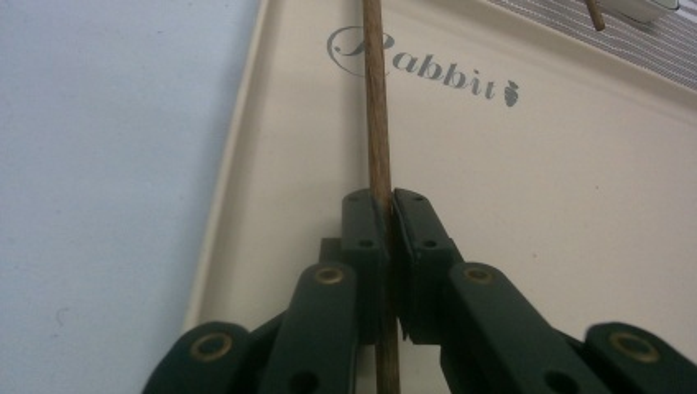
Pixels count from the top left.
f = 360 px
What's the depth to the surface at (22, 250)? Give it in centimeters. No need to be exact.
8 cm

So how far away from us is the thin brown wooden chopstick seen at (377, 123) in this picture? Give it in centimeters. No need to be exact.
13 cm

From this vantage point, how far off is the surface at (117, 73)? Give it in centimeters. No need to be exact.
11 cm

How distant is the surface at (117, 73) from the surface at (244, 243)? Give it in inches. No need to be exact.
3 in

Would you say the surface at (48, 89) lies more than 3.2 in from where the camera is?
yes

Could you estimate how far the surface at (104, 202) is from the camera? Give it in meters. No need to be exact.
0.09 m

